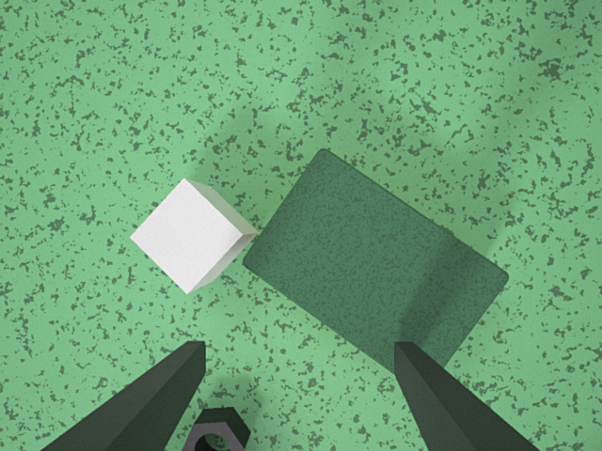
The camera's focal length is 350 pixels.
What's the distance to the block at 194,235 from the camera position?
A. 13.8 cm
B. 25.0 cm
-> A. 13.8 cm
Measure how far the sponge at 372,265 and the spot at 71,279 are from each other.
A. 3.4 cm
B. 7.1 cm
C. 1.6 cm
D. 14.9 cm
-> D. 14.9 cm
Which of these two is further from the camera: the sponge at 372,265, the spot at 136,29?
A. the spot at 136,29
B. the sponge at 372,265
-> A. the spot at 136,29
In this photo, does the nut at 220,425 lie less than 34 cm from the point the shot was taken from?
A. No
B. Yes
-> B. Yes
